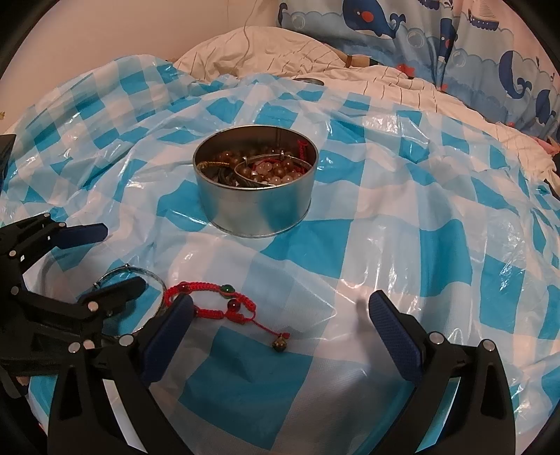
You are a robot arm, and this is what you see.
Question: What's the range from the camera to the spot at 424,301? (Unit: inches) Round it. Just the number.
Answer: 4

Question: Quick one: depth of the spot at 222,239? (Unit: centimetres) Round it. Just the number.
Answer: 15

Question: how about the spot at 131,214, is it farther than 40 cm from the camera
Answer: no

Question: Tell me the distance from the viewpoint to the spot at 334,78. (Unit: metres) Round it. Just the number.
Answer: 0.55

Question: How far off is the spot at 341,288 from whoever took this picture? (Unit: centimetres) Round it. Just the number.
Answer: 12

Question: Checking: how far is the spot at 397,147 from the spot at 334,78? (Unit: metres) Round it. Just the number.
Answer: 0.48

